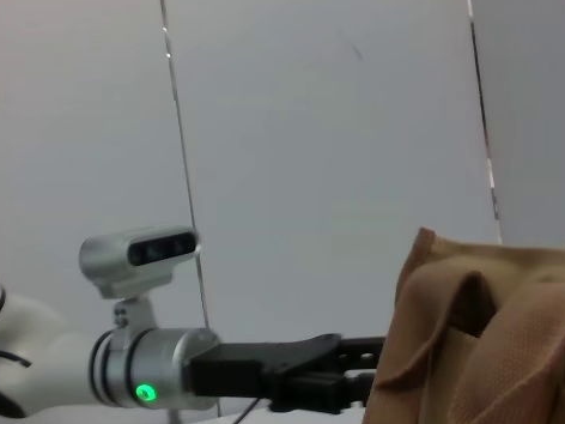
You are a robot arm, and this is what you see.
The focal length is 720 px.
**Find the depth of the spot at pixel (157, 302). I need it in centimeters. Return JSON.**
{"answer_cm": 83.3}

**What is the depth value of the spot at pixel (41, 145) (centimeters)? Return JSON.**
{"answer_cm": 79.1}

**Guess how far the spot at pixel (250, 323) is from the lens. I need it in centimeters. Return JSON.**
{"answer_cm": 86.7}

**How far is the spot at pixel (178, 58) from me, looking through this camera (centimeters)? Return JSON.**
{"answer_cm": 83.7}

**The spot at pixel (41, 145) from the spot at pixel (335, 129), distance (centimeters)? Return JSON.**
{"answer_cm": 34.8}

**How far back from the lens is the spot at pixel (335, 129) (centimeters)? Return JSON.**
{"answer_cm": 89.7}

